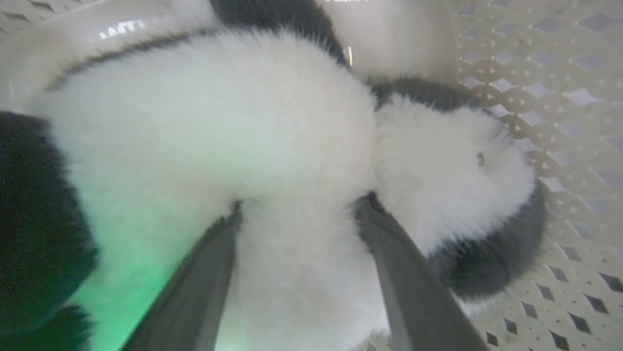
In camera coordinates, point (128, 33) has a depth of 115 millimeters.
Point (443, 13) has a depth from the camera of 117 millimeters.
In this image, the depth of point (426, 62) is roughly 131 millimeters.
The depth of point (65, 30) is 107 millimeters.
Point (391, 16) sits 126 millimeters from the camera.
The depth of point (129, 21) is 113 millimeters.
